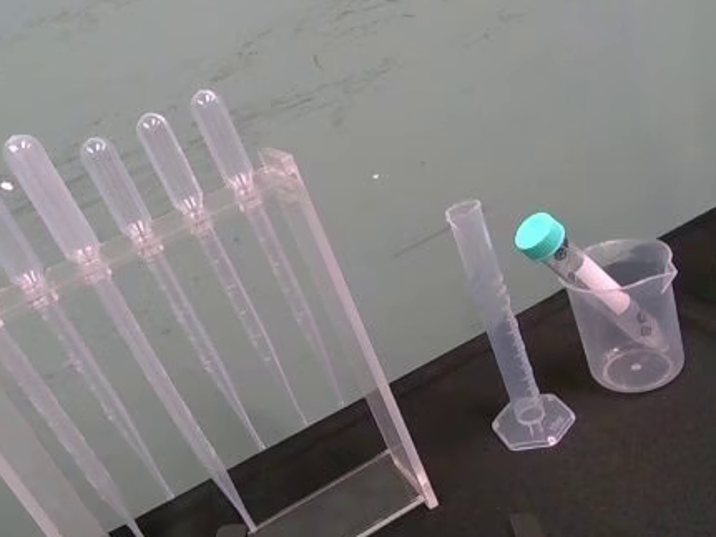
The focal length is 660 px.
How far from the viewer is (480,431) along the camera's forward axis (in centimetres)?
34.8

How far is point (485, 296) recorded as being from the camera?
11.67 inches

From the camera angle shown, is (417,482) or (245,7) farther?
(245,7)

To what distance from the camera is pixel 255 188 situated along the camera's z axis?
285mm

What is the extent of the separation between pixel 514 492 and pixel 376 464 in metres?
0.078

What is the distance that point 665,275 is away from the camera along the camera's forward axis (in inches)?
12.13

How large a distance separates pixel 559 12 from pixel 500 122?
0.117 metres

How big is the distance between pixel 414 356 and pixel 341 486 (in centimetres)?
35.9

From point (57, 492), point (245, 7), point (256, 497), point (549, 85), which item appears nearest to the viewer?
point (57, 492)

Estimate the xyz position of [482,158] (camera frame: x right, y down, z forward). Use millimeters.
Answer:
(124, -109, 660)

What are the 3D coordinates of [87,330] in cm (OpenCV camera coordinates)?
(-23.5, 5.4, 56.9)

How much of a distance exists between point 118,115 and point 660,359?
0.449 metres

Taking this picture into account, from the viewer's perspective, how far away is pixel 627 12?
26.29 inches

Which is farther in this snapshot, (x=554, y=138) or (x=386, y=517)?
(x=554, y=138)

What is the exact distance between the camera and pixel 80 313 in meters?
0.565

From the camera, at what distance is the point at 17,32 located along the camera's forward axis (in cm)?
51.1

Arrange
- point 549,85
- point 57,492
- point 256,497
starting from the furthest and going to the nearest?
point 549,85
point 256,497
point 57,492

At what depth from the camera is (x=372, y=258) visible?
0.651m

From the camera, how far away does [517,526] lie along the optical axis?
0.515ft

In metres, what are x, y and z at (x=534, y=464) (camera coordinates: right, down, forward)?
(0.084, 0.094, 0.310)

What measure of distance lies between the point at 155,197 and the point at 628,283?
401mm

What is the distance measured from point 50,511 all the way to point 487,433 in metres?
0.211

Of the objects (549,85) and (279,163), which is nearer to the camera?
(279,163)
